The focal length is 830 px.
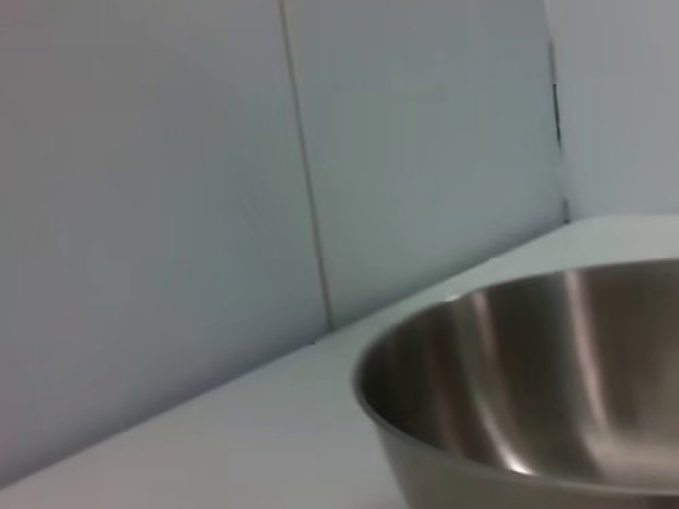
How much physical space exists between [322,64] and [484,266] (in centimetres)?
25.7

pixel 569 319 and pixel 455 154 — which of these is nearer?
pixel 569 319

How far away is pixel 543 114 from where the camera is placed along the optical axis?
2.894ft

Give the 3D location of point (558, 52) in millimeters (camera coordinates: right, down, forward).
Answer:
(229, -213, 880)

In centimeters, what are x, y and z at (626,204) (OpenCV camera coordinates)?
(29.9, -5.3, 88.2)

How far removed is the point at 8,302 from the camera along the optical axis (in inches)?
19.25

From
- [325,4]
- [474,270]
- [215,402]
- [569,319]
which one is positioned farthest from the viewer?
[474,270]

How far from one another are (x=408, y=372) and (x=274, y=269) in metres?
0.296

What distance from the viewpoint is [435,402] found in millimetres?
362

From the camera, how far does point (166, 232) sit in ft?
1.844

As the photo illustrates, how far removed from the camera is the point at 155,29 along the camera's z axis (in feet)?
1.784

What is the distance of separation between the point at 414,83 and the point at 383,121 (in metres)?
0.053

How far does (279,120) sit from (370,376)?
1.132ft

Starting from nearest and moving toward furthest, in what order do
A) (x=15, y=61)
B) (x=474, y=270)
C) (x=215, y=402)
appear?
(x=15, y=61) < (x=215, y=402) < (x=474, y=270)

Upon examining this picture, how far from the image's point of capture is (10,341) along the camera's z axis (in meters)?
0.492

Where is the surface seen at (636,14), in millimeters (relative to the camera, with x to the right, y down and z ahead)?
(287, -234, 819)

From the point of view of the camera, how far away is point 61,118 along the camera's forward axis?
503 millimetres

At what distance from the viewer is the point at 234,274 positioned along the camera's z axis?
1.992 ft

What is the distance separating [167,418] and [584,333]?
27.5 cm

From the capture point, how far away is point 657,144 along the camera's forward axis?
0.843 meters

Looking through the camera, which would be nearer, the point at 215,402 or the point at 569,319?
the point at 569,319

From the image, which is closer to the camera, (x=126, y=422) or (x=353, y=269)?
(x=126, y=422)

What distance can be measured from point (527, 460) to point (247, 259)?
0.292 meters
